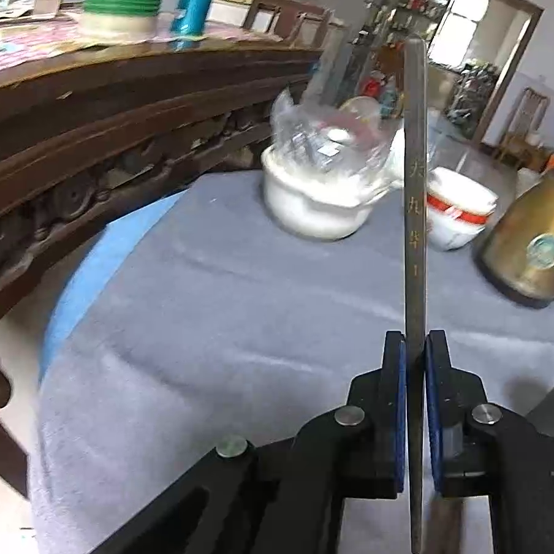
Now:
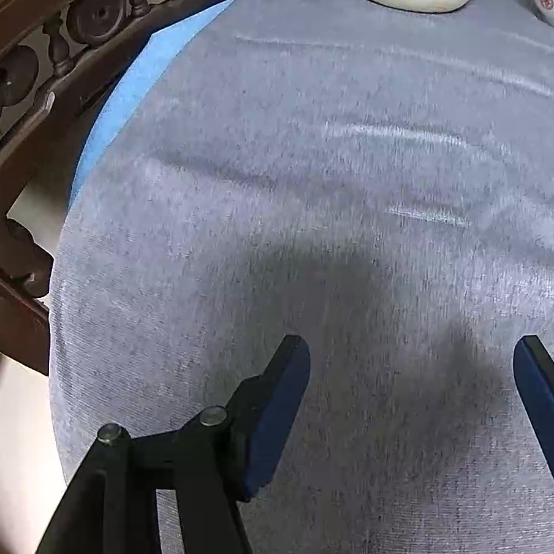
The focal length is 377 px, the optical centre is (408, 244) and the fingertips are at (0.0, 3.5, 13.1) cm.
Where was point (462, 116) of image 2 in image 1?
[334, 349]
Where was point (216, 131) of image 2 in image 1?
[157, 337]
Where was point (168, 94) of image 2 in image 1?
[122, 292]
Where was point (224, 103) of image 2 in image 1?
[163, 312]
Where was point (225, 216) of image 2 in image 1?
[163, 407]
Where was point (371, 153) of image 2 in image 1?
[262, 378]
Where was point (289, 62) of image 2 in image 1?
[210, 282]
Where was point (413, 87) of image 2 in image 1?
[299, 321]
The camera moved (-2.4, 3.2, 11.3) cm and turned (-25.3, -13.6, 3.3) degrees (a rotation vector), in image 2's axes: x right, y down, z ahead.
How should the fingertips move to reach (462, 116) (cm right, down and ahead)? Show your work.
Same point in image 1: (334, 349)
Lens distortion: too large to triangulate
Estimated depth ≈ 26.4 cm
Right of the camera ≈ 4.0 cm
Down from the camera ≈ -9.4 cm
From the fingertips = (right, down, depth) - fingertips = (4.0, -9.4, 26.4) - (0.0, 3.5, 13.1) = (4.0, -12.9, 13.3) cm
If I closed now, would that point be between the fingertips? no
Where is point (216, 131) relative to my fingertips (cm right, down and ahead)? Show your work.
Same point in image 1: (157, 337)
Lens distortion: too large to triangulate
Estimated depth ≈ 21.3 cm
Right of the camera ≈ -12.4 cm
Down from the camera ≈ -7.3 cm
From the fingertips = (right, down, depth) - fingertips = (-12.4, -7.3, 21.3) - (0.0, 3.5, 13.1) = (-12.4, -10.8, 8.2) cm
If I closed now, would that point be between the fingertips? no
